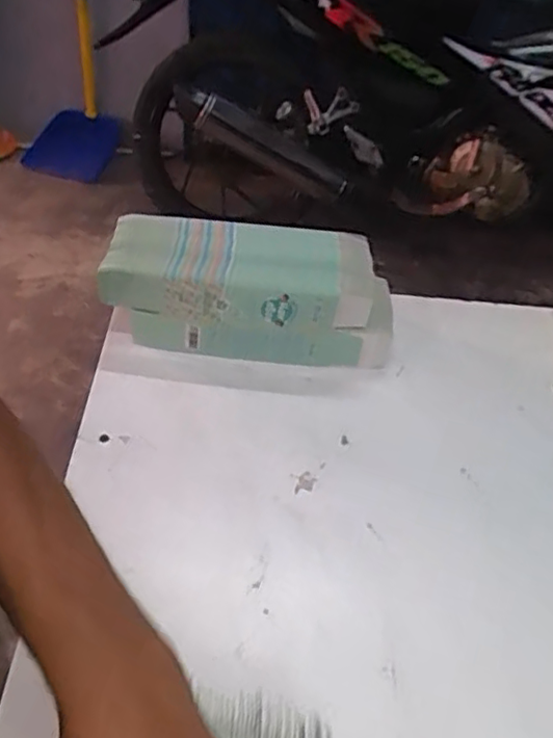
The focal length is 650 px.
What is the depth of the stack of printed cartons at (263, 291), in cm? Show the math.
Edge pixels: (96, 278), (391, 305)
Physical span ≈ 29.0 cm
Span in the image = √((391 - 96)² + (305 - 278)²) = 296 px
Distance = focal length × physical span / span in the image = 650 × 29.0 / 296 = 63.7 cm
